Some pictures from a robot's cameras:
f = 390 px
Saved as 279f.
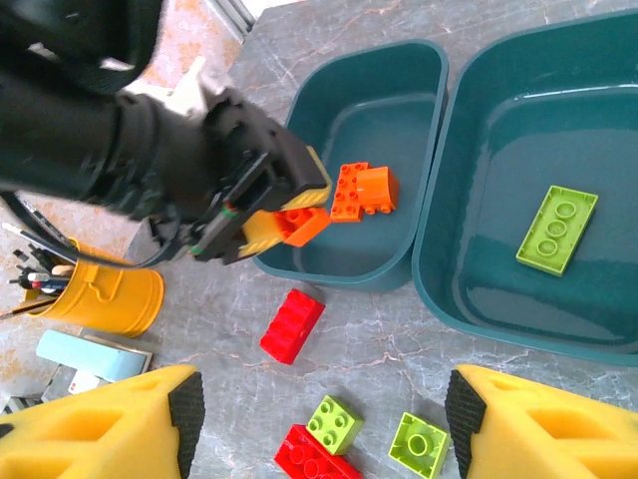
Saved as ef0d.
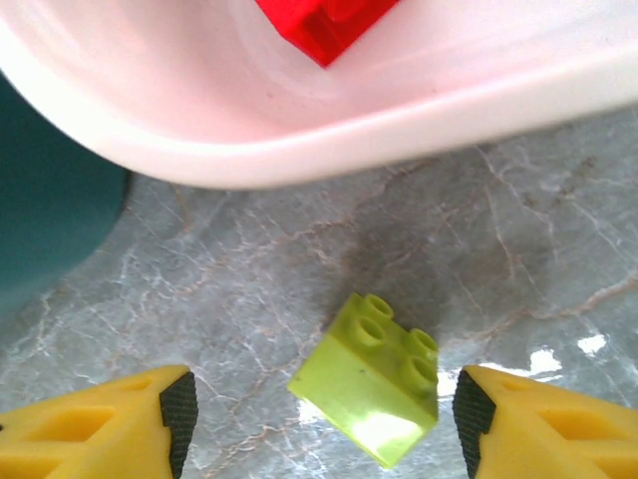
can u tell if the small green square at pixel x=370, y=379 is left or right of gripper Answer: right
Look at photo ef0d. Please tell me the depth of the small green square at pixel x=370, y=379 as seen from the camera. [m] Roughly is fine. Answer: 0.09 m
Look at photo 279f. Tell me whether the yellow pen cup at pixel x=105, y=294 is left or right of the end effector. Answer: left
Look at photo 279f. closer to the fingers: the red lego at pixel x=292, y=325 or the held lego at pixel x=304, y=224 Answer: the held lego
